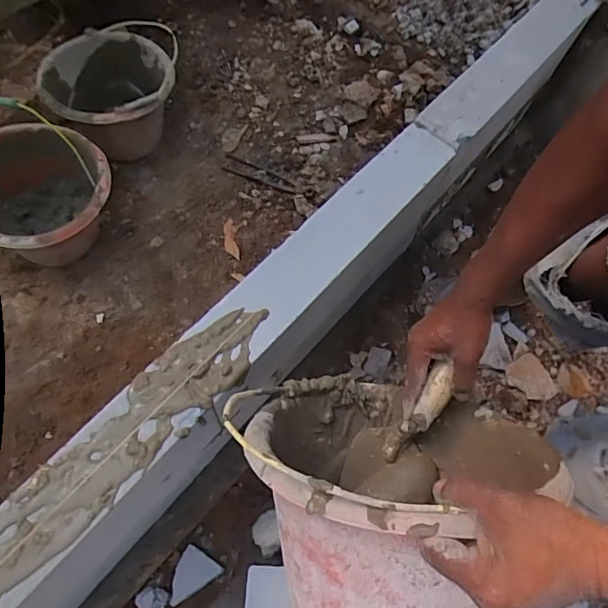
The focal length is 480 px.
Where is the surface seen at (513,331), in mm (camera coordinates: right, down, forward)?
(486, 65, 1119)

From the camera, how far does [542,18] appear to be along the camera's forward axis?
103.5cm

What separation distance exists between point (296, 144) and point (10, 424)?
1013mm

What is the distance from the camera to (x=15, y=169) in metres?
1.109

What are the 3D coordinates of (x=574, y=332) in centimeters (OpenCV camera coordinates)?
(41.6, 4.4, 74.2)

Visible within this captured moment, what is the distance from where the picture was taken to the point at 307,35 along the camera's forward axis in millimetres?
1641

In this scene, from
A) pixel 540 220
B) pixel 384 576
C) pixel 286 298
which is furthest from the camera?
pixel 286 298

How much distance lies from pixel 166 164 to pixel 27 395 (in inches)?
27.76

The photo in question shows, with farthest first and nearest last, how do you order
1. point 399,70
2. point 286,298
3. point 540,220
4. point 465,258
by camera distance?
point 399,70 → point 465,258 → point 286,298 → point 540,220

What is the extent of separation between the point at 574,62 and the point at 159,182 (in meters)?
1.118

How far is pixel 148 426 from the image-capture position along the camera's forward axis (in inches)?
24.71

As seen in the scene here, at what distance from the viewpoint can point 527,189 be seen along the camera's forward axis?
0.422 m

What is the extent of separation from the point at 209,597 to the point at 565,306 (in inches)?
33.29

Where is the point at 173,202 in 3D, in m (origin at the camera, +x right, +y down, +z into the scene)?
(-0.347, -0.271, 1.281)

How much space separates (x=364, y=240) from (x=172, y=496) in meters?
0.593

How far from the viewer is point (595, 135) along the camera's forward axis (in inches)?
15.04

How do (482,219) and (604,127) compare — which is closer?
(604,127)

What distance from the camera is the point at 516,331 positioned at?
111.9 centimetres

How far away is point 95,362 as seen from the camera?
1.059 meters

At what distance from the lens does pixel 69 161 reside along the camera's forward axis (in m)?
1.152

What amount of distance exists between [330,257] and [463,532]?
0.492 meters

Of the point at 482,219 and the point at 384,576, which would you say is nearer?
the point at 384,576

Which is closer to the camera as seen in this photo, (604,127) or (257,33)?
(604,127)
